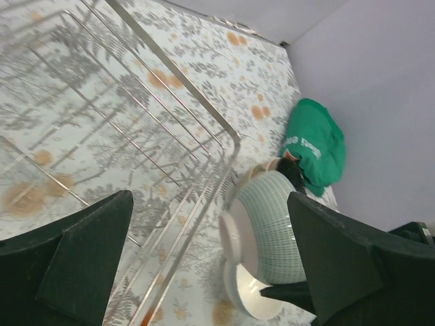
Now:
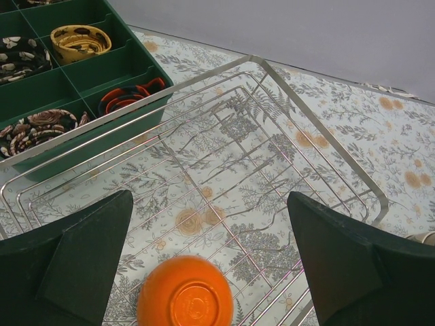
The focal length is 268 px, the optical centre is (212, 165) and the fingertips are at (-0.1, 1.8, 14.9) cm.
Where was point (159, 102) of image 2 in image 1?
out of view
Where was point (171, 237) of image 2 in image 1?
[0, 226]
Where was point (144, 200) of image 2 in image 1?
out of view
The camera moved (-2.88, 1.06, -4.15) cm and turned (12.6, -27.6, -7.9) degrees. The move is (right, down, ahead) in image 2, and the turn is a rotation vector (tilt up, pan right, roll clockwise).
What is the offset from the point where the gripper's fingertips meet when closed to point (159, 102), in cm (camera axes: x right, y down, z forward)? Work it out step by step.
In image 1: out of view, so can't triangulate
Estimated depth ≈ 36.8 cm
Right of the camera = (x - centre x) · depth / focal length = (159 - 212) · 36.8 / 268 = -7.3 cm
Down from the camera = (y - centre y) · depth / focal length = (102 - 165) · 36.8 / 268 = -8.7 cm
From the fingertips = (right, down, depth) - fingertips = (-7.3, -8.7, 36.8) - (-0.1, 1.8, 14.9) = (-7.2, -10.5, 21.9) cm
Would closing now pinch that exact spot? no
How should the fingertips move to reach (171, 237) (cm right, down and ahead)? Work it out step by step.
In image 1: (0, 226)
Lens distortion: too large to triangulate
Estimated depth ≈ 38.0 cm
Right of the camera = (x - centre x) · depth / focal length = (171 - 212) · 38.0 / 268 = -5.8 cm
Down from the camera = (y - centre y) · depth / focal length = (237 - 165) · 38.0 / 268 = 10.2 cm
From the fingertips = (right, down, depth) - fingertips = (-5.8, 10.2, 38.0) - (-0.1, 1.8, 14.9) = (-5.7, 8.4, 23.1) cm
Would closing now pinch that exact spot? no
